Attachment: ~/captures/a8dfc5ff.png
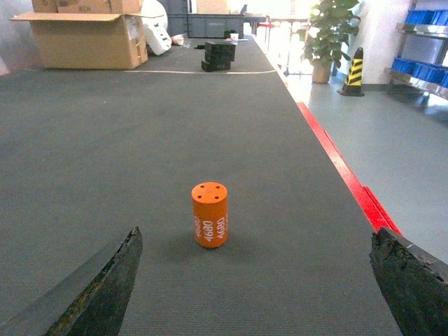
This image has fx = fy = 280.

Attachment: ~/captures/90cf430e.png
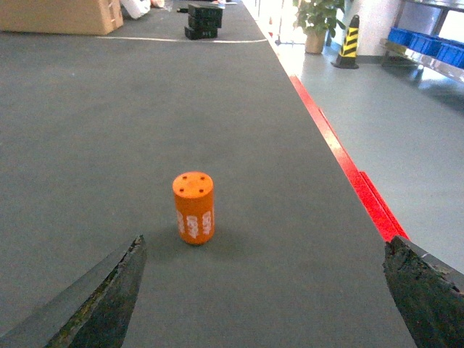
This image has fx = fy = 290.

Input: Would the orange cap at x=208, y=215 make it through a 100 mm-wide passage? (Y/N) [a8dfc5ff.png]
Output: Y.
